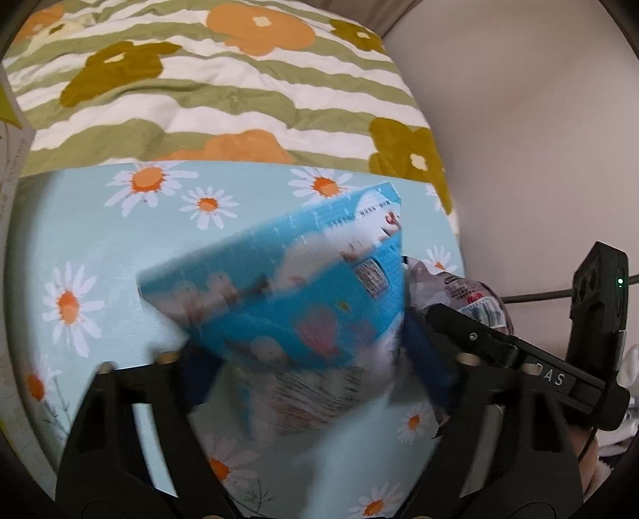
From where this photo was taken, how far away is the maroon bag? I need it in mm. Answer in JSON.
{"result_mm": 106}
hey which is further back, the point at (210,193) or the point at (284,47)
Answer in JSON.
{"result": "point at (284,47)"}
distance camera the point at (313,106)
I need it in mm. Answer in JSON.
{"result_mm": 439}
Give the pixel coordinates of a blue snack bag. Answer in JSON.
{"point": [295, 295]}
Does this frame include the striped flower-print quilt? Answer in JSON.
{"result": true}
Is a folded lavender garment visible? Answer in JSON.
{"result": false}
